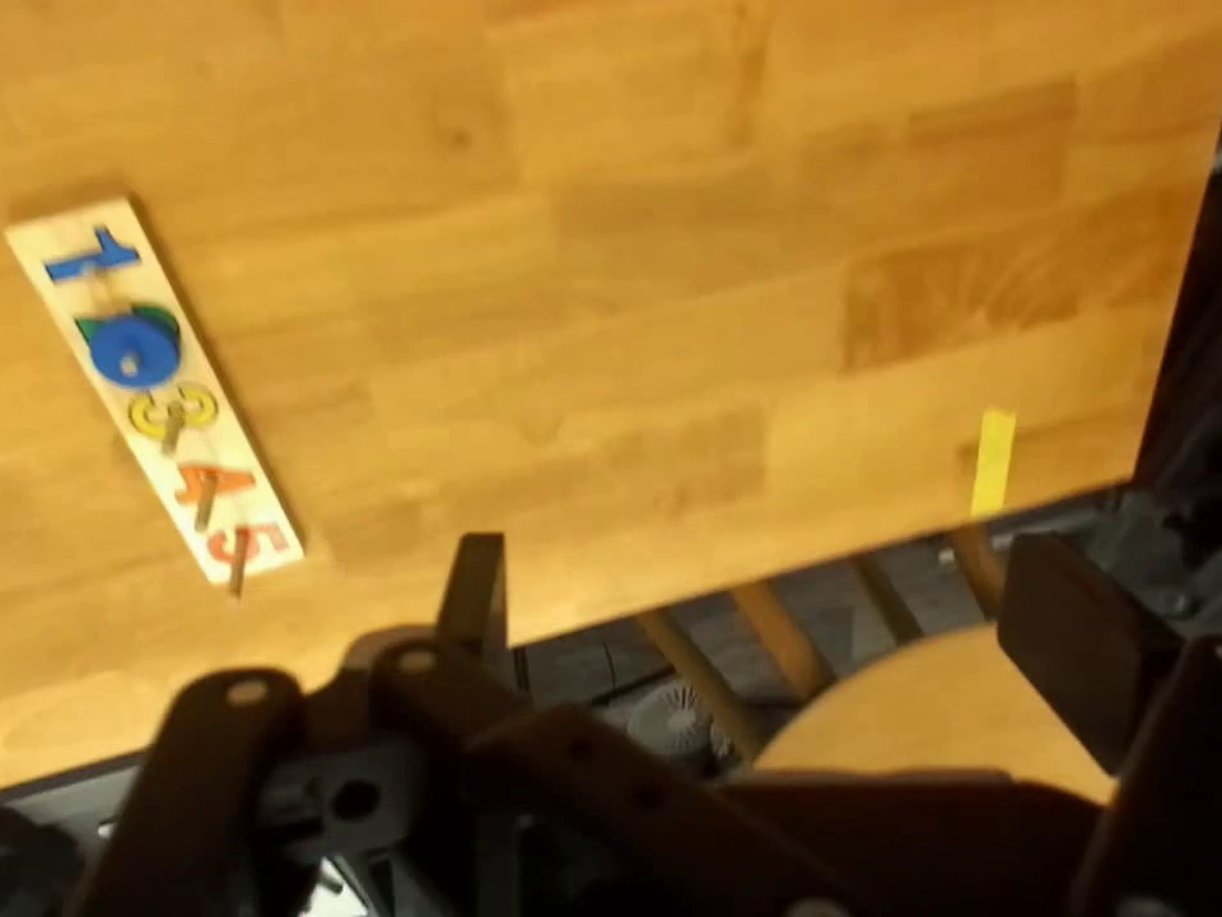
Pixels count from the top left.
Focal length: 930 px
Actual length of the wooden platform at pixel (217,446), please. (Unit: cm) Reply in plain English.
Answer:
The longest visible dimension of the wooden platform at pixel (217,446) is 21.3 cm.
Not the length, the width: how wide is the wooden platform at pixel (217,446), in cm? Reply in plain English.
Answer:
The breadth of the wooden platform at pixel (217,446) is about 5.9 cm.
